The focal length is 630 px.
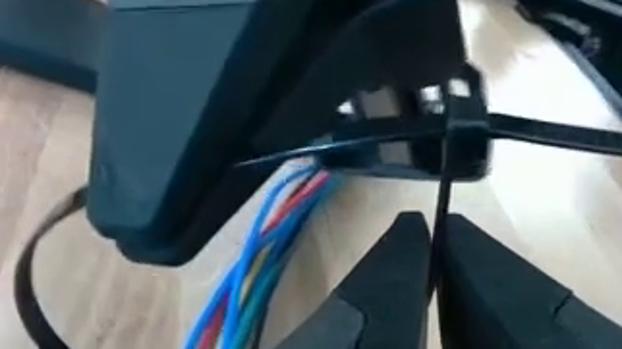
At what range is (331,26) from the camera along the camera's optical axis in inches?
4.38

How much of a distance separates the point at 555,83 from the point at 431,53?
30.4 cm

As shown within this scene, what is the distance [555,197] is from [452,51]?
0.180 metres

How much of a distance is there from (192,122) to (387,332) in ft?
0.137

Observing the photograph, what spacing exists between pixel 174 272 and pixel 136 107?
0.326 feet

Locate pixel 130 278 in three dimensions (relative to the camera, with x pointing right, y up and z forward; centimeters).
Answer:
(-4.9, -2.8, 17.9)

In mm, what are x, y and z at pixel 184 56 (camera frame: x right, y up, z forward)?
(-18, 17, 93)

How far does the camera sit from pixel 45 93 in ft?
0.736

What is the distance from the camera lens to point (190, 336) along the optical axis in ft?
0.557

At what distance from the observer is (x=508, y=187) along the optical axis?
280 millimetres

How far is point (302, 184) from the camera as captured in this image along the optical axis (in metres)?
0.210

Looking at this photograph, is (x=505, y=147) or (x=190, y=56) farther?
(x=505, y=147)

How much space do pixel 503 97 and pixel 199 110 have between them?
29.6cm

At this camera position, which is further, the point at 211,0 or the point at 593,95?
the point at 593,95

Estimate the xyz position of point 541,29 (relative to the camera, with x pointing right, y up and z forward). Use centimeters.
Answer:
(18.4, 11.5, 47.8)

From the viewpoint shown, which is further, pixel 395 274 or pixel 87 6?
pixel 87 6

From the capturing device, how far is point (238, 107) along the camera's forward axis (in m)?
0.095

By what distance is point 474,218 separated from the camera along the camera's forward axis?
0.833ft

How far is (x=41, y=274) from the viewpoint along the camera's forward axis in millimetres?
171

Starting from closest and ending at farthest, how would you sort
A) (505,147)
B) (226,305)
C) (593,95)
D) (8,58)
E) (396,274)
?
(396,274), (226,305), (8,58), (505,147), (593,95)

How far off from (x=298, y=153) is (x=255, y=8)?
0.030 m

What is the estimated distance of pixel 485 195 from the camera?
26.9cm

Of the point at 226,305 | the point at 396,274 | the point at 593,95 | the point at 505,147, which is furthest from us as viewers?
the point at 593,95
